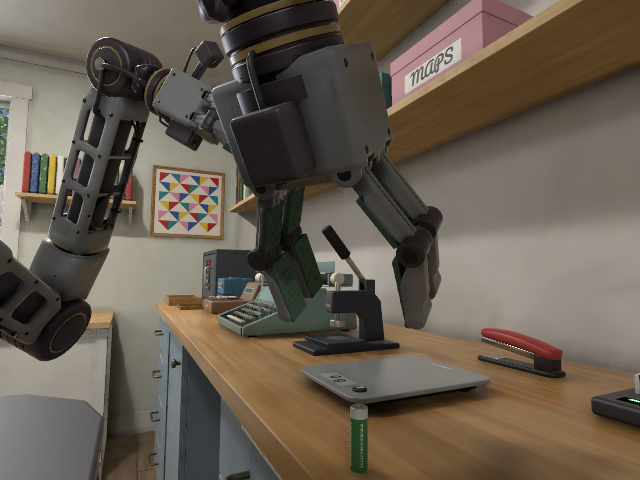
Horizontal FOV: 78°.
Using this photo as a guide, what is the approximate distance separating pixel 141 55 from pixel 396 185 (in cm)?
45.3

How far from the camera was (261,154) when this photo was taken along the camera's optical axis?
194 mm

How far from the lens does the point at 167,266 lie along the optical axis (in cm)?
274.1

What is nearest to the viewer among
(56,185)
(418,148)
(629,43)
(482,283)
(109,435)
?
(629,43)

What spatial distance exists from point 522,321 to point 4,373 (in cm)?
220.5

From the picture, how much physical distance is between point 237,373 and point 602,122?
75.4cm

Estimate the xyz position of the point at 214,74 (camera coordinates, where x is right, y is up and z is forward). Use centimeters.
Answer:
(-74.0, 116.1, 276.0)

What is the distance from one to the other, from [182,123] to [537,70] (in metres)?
0.58

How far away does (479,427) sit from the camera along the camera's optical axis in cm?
40.3

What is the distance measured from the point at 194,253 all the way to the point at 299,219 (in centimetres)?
268.8

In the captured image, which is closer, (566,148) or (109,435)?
(566,148)

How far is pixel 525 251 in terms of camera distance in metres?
0.82

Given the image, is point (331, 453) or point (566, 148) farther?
point (566, 148)

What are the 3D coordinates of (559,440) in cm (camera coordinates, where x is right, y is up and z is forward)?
(22.7, -19.0, 37.2)

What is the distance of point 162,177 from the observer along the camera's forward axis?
2.76 meters

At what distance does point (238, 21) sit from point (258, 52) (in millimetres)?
16

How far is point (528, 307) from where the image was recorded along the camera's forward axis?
80.4 cm

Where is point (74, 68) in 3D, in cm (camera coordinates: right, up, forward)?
(-160.3, 112.0, 256.9)

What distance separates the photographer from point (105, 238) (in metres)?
0.61

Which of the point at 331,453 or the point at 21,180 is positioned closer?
the point at 331,453

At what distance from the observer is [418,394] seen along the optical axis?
467 mm

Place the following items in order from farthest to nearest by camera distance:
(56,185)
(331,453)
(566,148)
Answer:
(56,185) → (566,148) → (331,453)

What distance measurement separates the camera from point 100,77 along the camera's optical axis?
0.50m
